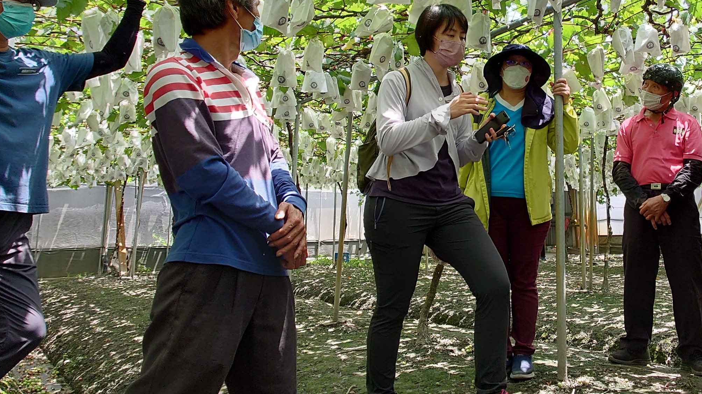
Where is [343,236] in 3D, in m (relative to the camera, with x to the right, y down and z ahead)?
(-0.03, 0.32, 5.76)

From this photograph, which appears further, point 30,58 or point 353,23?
point 353,23

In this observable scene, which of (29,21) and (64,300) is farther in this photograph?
(64,300)

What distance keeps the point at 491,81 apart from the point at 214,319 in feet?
7.19

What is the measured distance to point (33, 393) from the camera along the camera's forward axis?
5504mm

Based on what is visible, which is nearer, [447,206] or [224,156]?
[224,156]

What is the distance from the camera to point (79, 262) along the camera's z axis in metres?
20.9

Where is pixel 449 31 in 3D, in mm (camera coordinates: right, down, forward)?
(434, -733, 2838)

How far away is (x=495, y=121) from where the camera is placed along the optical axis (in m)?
2.92

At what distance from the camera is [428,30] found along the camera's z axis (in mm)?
2890

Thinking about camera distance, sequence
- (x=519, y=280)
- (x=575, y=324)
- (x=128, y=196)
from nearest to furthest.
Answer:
(x=519, y=280) < (x=575, y=324) < (x=128, y=196)

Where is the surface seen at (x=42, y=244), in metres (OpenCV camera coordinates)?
(-9.40, 1.34, 23.70)

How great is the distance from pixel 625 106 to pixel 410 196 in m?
6.88

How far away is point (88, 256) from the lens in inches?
818

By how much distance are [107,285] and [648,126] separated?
1135 cm

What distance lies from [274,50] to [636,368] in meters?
4.99

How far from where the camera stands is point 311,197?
2784 centimetres

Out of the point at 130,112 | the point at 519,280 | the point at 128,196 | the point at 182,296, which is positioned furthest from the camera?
the point at 128,196

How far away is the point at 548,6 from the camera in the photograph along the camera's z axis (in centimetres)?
423

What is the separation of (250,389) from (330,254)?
2375 cm

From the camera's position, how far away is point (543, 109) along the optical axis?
319 centimetres

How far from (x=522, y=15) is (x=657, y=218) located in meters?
3.22

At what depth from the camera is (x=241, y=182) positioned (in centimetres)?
176
